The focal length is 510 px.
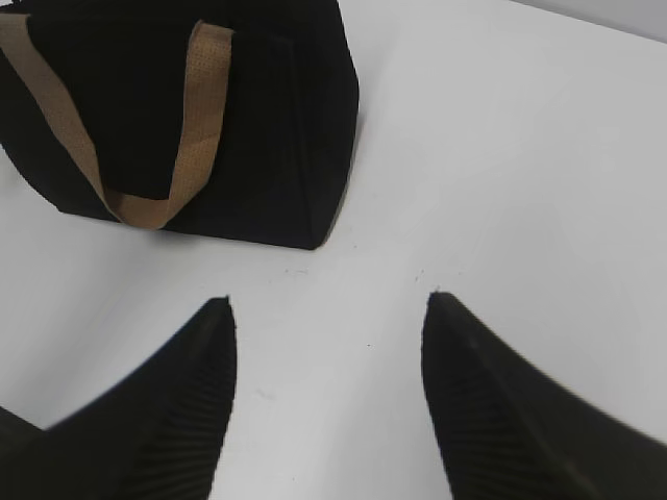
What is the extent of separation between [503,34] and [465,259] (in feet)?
0.832

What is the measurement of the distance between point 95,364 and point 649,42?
1.927 feet

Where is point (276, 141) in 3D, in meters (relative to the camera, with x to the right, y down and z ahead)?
(-0.039, -0.060, 0.341)

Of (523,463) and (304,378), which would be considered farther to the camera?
(304,378)

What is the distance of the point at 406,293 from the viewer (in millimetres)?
415

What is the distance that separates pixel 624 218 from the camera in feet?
1.412

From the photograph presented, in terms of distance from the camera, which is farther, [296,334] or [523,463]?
[296,334]

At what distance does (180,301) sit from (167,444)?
36.8 cm

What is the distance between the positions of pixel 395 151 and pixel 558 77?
0.177 meters

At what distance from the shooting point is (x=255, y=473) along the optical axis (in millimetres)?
366

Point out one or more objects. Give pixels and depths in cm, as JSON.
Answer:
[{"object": "bag", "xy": [208, 115], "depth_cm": 33.4}]

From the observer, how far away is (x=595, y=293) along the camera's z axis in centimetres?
40.5

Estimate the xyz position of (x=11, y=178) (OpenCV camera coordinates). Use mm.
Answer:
(-308, -50, 490)

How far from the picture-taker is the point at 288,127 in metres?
0.332

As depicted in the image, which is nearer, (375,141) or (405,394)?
(405,394)

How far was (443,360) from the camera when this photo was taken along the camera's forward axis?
104 millimetres

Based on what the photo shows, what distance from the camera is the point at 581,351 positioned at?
0.387 meters

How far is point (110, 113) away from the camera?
34.4 centimetres
